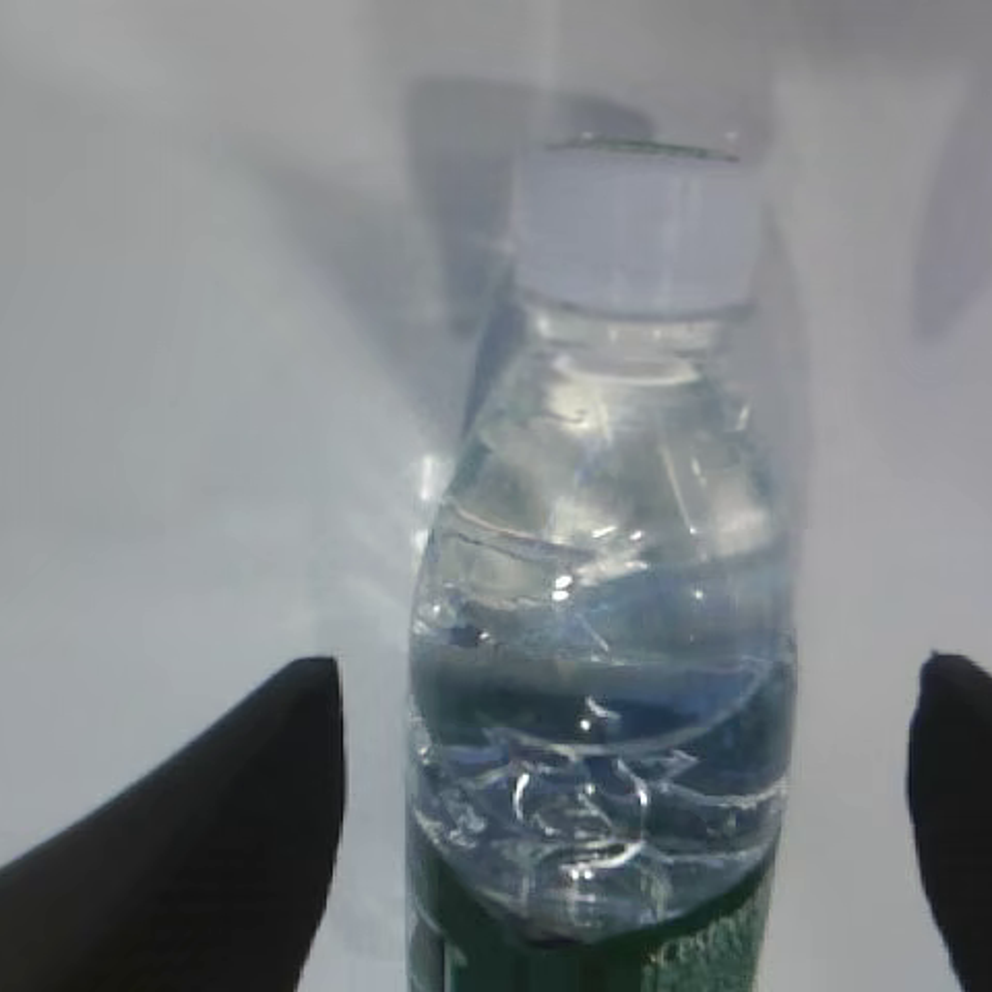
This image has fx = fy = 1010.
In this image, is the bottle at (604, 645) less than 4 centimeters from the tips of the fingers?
Yes
